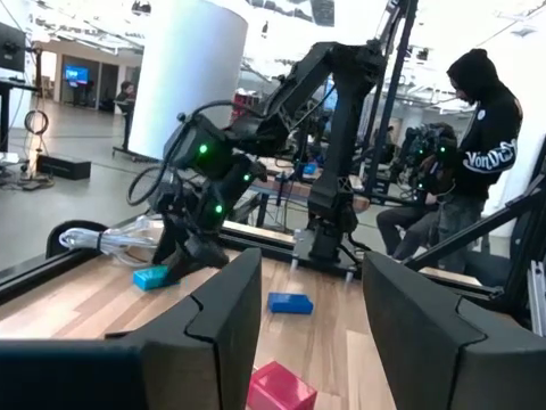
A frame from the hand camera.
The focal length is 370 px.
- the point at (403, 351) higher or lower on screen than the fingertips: lower
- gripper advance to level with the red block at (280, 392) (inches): 6
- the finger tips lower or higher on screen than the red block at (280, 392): higher
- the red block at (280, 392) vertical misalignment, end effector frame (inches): down 9
